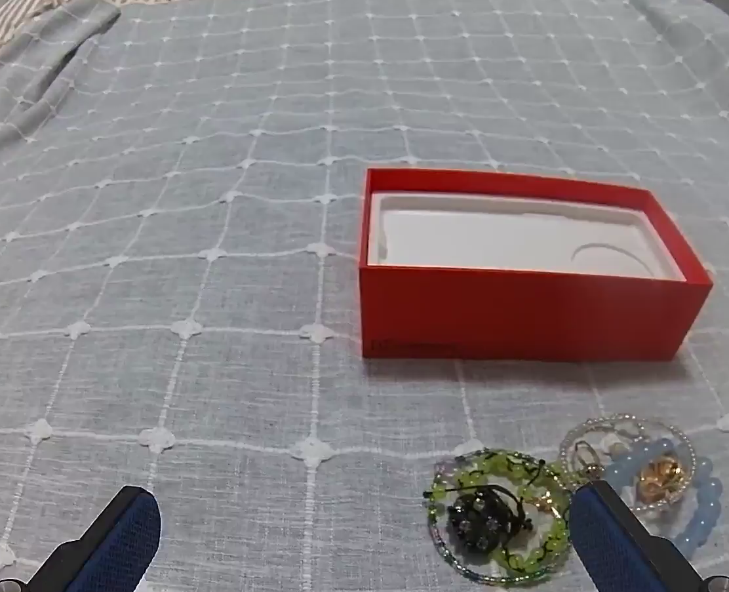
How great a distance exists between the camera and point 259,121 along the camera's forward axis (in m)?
0.471

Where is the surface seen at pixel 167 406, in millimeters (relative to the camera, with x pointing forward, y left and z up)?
(211, 95, -52)

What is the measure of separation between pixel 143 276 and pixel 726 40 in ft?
2.863

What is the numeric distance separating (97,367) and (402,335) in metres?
0.164

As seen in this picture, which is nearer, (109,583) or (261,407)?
(109,583)

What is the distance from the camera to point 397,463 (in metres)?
0.194

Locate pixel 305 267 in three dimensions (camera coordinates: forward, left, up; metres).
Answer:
(0.289, 0.036, 0.017)

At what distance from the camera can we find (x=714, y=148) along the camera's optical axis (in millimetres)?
479

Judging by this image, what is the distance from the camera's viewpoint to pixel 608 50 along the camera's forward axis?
0.643 m

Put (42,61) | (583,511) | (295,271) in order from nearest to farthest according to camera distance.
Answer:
1. (583,511)
2. (295,271)
3. (42,61)

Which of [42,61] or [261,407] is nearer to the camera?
[261,407]

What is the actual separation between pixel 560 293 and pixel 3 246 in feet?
1.396

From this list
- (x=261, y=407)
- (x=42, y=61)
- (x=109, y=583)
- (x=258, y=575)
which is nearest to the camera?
(x=109, y=583)

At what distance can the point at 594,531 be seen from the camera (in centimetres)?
8.6

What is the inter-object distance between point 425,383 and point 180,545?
0.135m

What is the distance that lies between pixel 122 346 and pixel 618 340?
0.268m

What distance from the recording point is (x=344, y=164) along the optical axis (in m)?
0.391

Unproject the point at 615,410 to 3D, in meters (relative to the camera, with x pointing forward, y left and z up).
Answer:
(0.212, -0.126, -0.055)

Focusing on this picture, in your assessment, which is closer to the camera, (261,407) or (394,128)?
(261,407)

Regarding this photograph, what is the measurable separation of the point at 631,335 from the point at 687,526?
0.340 feet

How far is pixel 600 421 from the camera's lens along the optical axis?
0.207 metres

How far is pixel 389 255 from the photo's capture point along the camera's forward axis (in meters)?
0.241

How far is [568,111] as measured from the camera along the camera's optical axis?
1.721 feet
